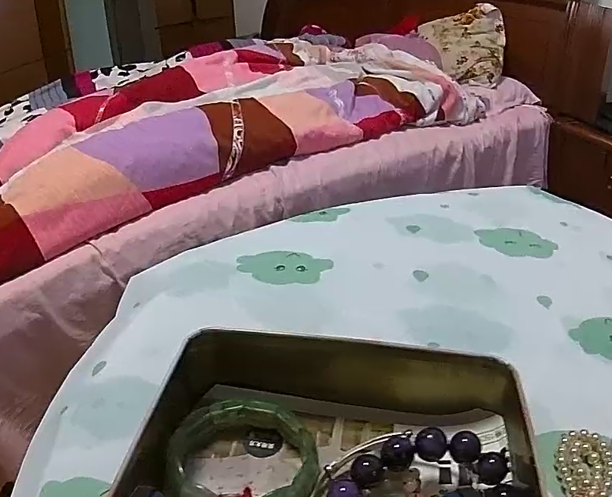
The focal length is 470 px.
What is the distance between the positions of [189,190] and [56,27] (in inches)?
95.26

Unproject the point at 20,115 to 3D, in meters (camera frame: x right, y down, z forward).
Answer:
(-1.010, -0.554, 1.438)

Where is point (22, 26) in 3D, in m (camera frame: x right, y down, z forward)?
(-1.740, -1.562, 2.358)

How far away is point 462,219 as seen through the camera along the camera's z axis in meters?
0.385

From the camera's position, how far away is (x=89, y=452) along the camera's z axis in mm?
193

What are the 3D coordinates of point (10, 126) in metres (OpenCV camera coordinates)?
(-0.973, -0.480, 1.328)

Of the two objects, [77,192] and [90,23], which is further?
[90,23]

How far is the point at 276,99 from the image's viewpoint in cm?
106.0

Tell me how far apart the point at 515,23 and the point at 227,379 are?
184.3cm

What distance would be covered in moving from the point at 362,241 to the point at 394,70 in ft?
3.864

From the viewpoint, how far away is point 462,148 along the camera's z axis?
1199 millimetres

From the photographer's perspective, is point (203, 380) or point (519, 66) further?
point (519, 66)

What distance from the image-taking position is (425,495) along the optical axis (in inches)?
6.80

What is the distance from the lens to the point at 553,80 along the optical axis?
1.489 metres

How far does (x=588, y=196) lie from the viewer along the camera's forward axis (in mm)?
1408

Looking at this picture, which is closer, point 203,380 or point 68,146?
point 203,380

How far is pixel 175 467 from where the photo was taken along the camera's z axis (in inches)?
6.50

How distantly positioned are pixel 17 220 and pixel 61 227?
8.2cm

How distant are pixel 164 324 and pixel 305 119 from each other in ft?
2.729

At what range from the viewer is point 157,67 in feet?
6.301

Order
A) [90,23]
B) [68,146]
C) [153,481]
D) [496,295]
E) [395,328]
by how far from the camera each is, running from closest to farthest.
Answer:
1. [153,481]
2. [395,328]
3. [496,295]
4. [68,146]
5. [90,23]

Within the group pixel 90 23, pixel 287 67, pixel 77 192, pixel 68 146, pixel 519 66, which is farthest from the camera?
pixel 90 23

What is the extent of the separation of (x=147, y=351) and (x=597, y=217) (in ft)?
1.367
